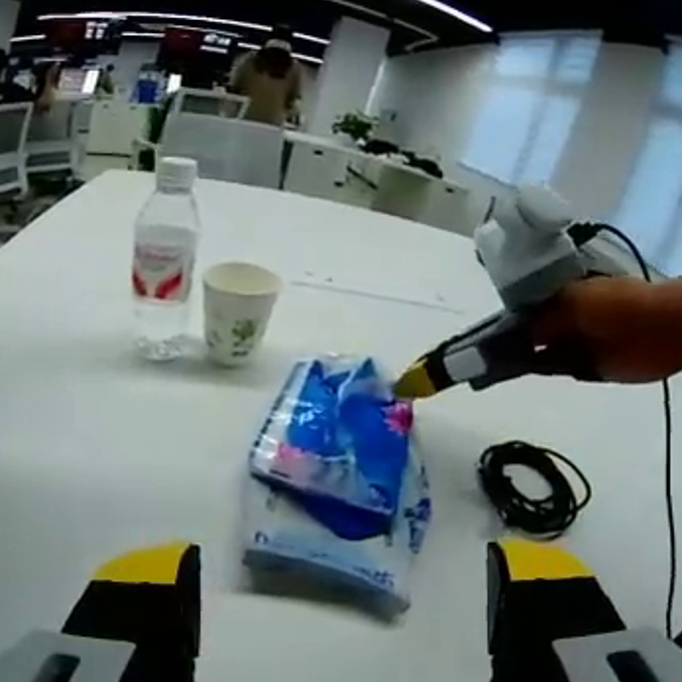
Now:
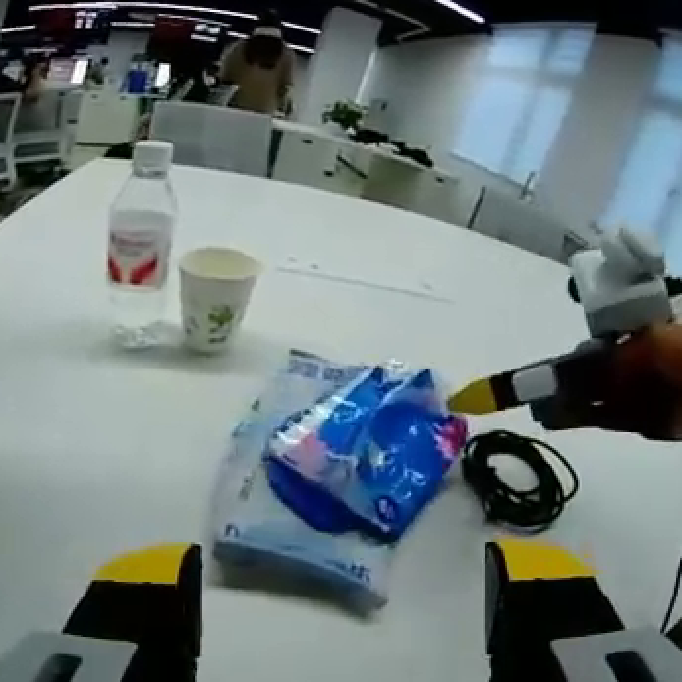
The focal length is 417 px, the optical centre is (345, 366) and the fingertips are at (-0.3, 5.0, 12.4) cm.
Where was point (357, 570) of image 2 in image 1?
[381, 576]
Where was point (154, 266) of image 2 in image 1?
[178, 280]
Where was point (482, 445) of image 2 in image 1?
[497, 455]
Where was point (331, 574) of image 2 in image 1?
[357, 580]
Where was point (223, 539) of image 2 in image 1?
[253, 546]
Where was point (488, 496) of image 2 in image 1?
[504, 504]
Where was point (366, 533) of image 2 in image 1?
[387, 539]
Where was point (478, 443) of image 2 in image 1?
[494, 453]
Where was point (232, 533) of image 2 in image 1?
[262, 541]
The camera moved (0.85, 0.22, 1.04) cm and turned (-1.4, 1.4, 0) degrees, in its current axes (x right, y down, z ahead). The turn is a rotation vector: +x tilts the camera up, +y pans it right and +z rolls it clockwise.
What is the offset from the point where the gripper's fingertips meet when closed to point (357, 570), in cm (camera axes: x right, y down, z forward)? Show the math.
Same point in image 1: (381, 576)
Lens distortion: too large to triangulate
Estimated depth ≈ 22.1 cm
Right of the camera ≈ 0.7 cm
Down from the camera ≈ 11.9 cm
From the fingertips = (right, down, depth) − fingertips = (0.7, 11.9, 22.1) − (-0.3, 5.0, 12.4) = (1.0, 6.9, 9.7) cm
Between the fingers? no
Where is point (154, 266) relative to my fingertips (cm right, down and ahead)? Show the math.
Same point in image 1: (178, 280)
Lens distortion: too large to triangulate
Estimated depth ≈ 29.6 cm
Right of the camera ≈ -15.0 cm
Down from the camera ≈ -7.8 cm
From the fingertips = (right, down, depth) − fingertips = (-15.0, -7.8, 29.6) − (-0.3, 5.0, 12.4) = (-14.7, -12.8, 17.2) cm
Between the fingers? no
